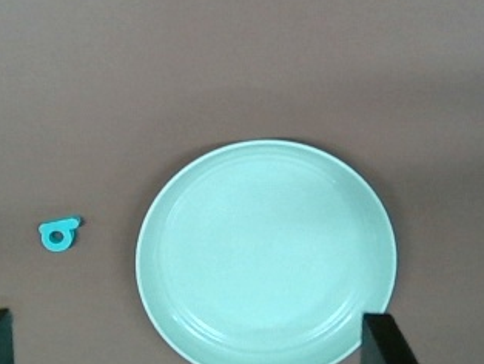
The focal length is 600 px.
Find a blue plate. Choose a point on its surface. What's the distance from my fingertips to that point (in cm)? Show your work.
Where the fingertips would meet: at (192, 326), depth ~ 16.4 cm
Blue plate: at (267, 249), depth ~ 47.3 cm
Forward = object depth - fingertip depth = 47.3 - 16.4 = 30.9 cm
Right of the fingertips ~ 3.9 cm
Down from the fingertips ~ 5.1 cm
Straight-line distance = sqrt(forward**2 + right**2 + down**2) = sqrt(30.9**2 + 3.9**2 + 5.1**2) = 31.6 cm
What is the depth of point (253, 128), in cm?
46.0
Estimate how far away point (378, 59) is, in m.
0.451
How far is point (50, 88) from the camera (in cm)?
45.4
